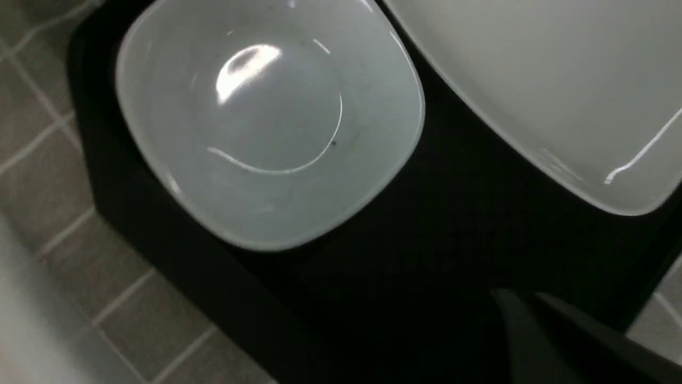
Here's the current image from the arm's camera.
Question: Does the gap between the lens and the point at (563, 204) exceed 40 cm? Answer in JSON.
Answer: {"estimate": false}

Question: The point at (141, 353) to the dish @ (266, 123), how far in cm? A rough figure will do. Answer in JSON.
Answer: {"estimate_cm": 12}

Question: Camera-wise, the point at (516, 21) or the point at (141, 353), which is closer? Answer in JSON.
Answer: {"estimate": "point at (141, 353)"}

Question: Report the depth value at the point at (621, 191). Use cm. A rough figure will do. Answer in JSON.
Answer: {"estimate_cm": 26}

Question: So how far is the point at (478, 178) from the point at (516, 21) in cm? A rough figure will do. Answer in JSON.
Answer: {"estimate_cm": 10}

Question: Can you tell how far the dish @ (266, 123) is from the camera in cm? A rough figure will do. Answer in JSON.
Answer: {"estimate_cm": 24}

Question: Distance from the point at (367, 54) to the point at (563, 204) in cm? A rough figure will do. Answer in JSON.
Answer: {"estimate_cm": 14}

